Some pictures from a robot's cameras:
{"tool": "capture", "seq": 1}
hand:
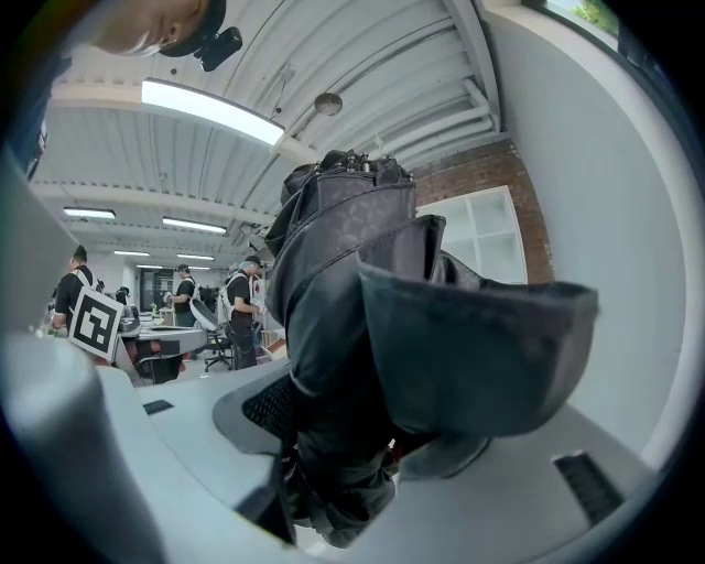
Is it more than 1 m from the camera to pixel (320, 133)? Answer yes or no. yes
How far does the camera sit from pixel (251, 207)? 2.70 m
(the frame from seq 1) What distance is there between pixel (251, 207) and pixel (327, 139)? 2.01 m
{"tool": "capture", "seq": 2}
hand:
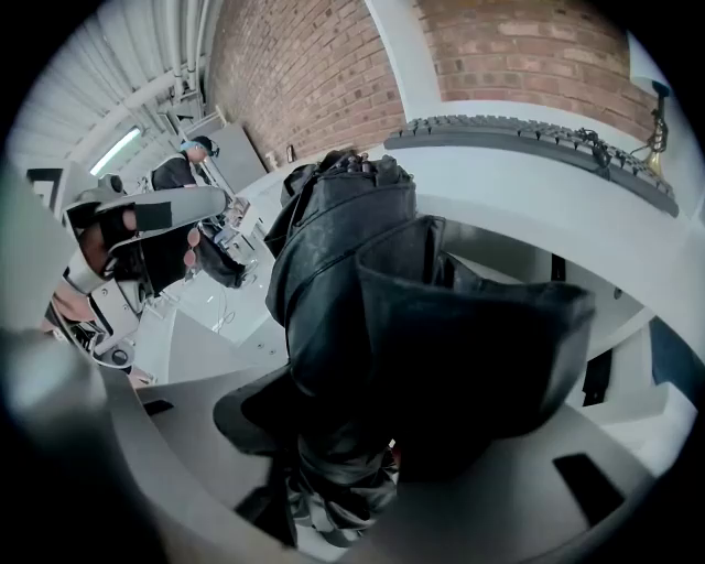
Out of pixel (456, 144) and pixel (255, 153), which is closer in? pixel (456, 144)
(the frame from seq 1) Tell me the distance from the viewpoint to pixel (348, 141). 1.56 m
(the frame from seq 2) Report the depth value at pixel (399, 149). 0.21 m
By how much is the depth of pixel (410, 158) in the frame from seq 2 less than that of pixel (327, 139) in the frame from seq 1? 1.36 m
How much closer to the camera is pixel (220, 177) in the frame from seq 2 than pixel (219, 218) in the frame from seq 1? 1.25 m
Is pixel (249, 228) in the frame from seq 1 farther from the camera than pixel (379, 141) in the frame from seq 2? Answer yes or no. yes
